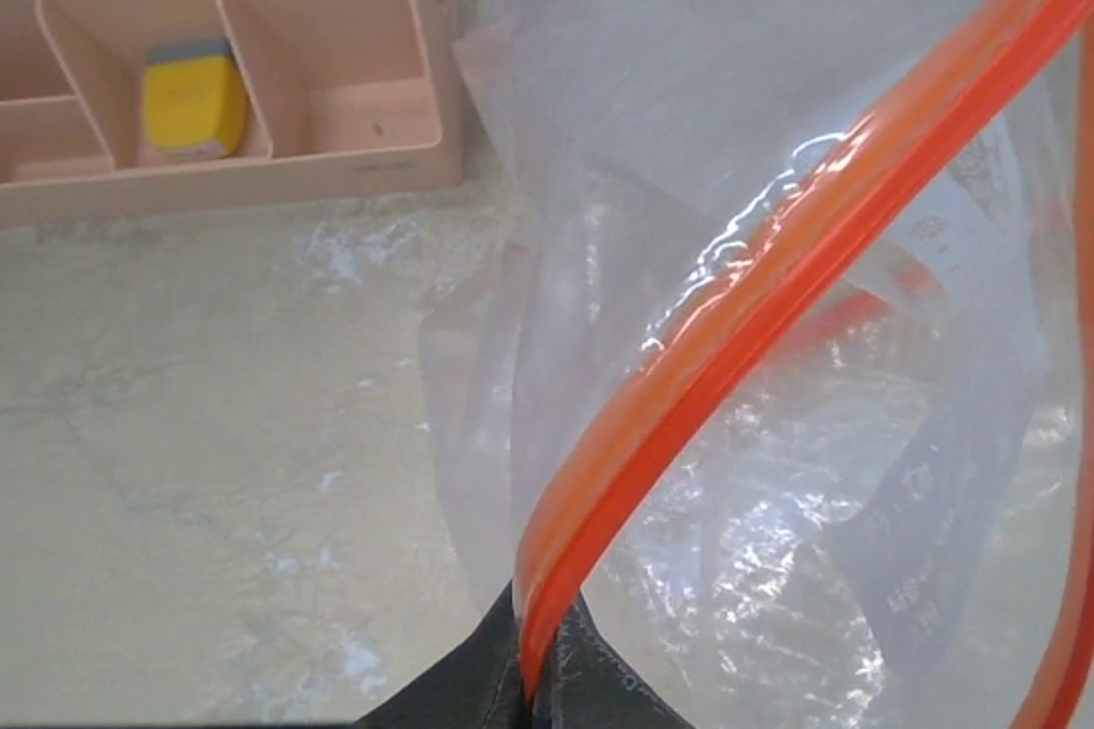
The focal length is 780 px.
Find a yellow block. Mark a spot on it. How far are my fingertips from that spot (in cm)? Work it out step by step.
Where the fingertips would meet: pixel (543, 589), depth ≈ 14.8 cm
Yellow block: pixel (194, 96), depth ≈ 36.0 cm
Forward = object depth − fingertip depth = 36.0 − 14.8 = 21.2 cm
Right of the fingertips ≈ -17.6 cm
Down from the fingertips ≈ -19.5 cm
Straight-line distance = √(forward² + right² + down²) = √(21.2² + (-17.6)² + (-19.5)²) = 33.8 cm
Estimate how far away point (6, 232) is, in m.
0.420
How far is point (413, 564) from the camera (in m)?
0.381
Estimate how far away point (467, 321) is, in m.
0.391
